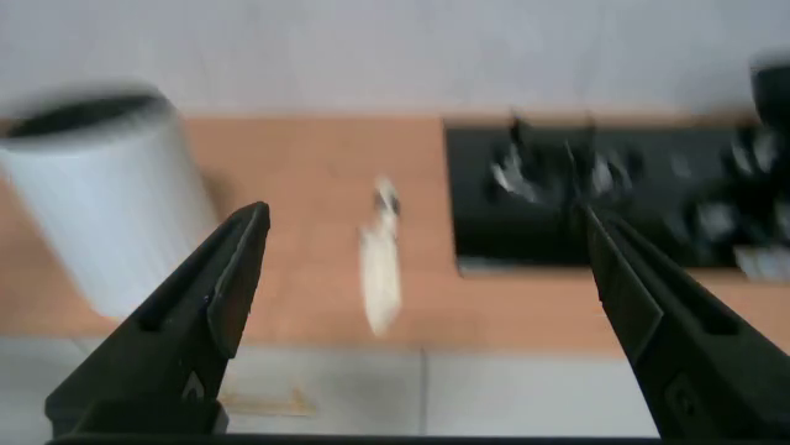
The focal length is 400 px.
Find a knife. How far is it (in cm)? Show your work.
Pixel: (379, 267)
Opposite edges: (359, 257), (397, 256)
Span in pixels = √((397 - 359)² + (257 - 256)²) = 38 px
Actual span ≈ 4.8 cm
Distance from the camera = focal length · actual span / span in pixels = 400 · 4.8 / 38 = 50.5 cm
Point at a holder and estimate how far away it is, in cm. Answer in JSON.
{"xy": [106, 197], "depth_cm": 34.6}
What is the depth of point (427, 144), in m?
0.749
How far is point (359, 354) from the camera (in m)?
0.417
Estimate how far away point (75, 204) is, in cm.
33.7
